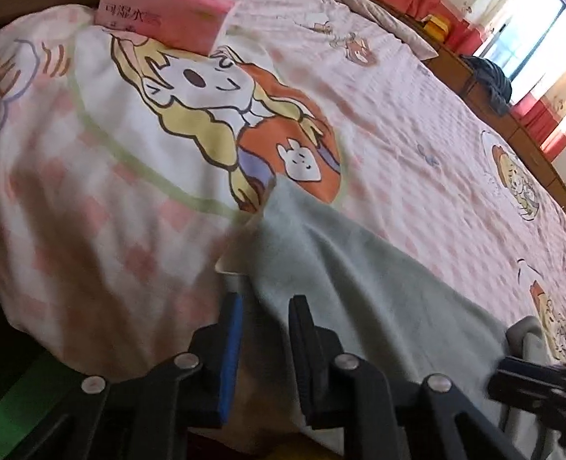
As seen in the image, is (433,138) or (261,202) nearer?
(261,202)

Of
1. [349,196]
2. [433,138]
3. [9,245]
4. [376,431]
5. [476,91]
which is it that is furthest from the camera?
[476,91]

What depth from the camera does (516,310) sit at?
331 millimetres

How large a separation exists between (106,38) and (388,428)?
30.6cm

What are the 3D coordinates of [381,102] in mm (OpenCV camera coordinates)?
(192, -244, 530)

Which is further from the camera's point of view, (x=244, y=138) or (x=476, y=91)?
(x=476, y=91)

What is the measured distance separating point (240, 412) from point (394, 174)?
29.9 cm

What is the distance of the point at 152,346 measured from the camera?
0.509ft

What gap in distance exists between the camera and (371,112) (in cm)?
44.4

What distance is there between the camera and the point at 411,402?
0.067m

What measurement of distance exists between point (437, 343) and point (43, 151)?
29.6cm

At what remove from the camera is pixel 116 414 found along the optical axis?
0.190 feet

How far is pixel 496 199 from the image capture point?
0.639 m

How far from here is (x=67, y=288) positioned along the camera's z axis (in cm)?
16.4

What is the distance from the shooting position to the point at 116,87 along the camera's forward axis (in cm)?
17.3

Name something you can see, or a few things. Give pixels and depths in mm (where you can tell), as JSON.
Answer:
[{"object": "green mat", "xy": [7, 412]}, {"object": "pink tissue pack", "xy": [166, 12], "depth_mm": 225}, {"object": "pink checked cartoon cover", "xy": [400, 143], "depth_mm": 428}, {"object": "dark waistband", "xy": [524, 327]}]

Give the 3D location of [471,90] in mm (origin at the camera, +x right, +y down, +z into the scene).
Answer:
(1483, -1062, 1851)

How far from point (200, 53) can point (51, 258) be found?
0.781 feet
